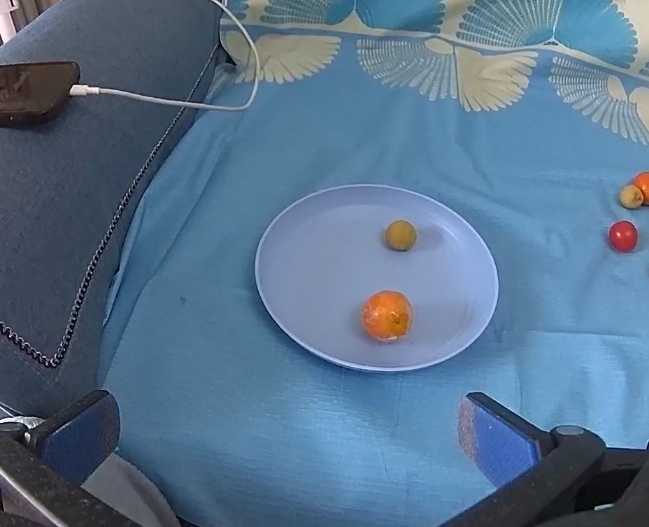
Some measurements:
Guess how far pixel [82, 138] is from the lens.
A) 9 inches
B) 15 inches
C) 23 inches
D) 36 inches
-> B)
closest to cam between pixel [450, 312] and pixel [463, 11]?
A) pixel [450, 312]
B) pixel [463, 11]
-> A)
distance camera pixel [576, 338]
A) 8 inches
B) 30 inches
C) 4 inches
D) 16 inches
-> D)
Is pixel [146, 495] further away from the camera than pixel [136, 156]?
A) Yes
B) No
-> B)
depth from camera for pixel [64, 326]
A) 9 inches
B) 13 inches
-> B)
